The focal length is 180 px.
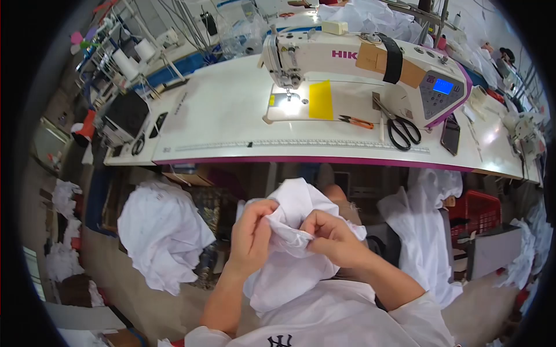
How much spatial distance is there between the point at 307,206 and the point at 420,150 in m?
0.378

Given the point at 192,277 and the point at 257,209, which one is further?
the point at 192,277

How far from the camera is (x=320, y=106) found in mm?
493

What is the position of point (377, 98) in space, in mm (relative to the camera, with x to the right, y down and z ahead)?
(290, -260, 468)

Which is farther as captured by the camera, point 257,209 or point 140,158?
point 140,158

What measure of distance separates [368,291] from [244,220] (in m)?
0.405

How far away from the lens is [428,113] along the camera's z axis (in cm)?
35.7

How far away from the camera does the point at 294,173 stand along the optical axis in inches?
47.12

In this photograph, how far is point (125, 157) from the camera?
62.6 centimetres

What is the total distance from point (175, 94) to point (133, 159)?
1.235ft

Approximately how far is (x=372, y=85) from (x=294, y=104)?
0.281 metres

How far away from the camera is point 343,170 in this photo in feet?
3.469

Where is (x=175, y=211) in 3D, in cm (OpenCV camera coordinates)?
(-50.2, 14.1, 68.8)

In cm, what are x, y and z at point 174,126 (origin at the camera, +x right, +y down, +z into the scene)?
(-44.7, -21.8, 59.2)

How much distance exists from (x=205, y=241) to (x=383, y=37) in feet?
3.142

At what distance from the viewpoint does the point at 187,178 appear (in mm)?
747

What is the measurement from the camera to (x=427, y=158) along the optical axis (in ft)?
1.262

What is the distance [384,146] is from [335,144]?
0.452 feet

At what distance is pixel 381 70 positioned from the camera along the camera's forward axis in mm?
302

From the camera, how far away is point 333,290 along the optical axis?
368mm
